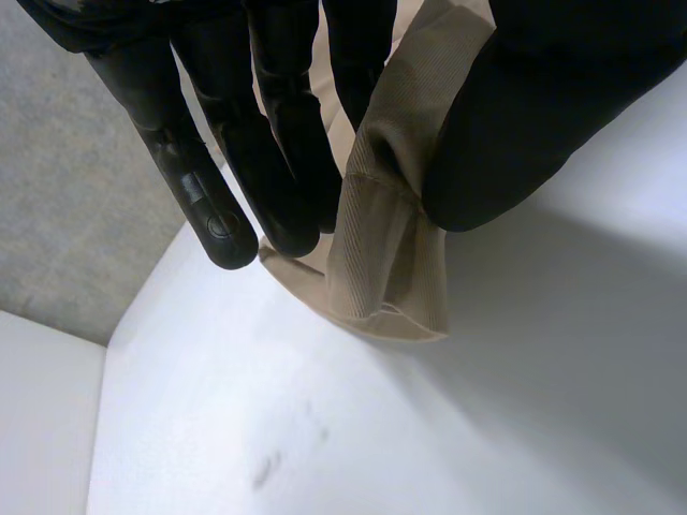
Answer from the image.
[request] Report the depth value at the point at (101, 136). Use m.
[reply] 0.636 m
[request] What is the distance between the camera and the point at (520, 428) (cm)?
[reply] 14.8 cm
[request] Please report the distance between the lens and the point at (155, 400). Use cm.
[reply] 43.7 cm
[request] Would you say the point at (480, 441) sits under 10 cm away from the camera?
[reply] no
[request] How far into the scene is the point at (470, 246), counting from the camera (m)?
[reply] 0.205 m
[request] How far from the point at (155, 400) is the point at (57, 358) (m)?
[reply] 0.313 m
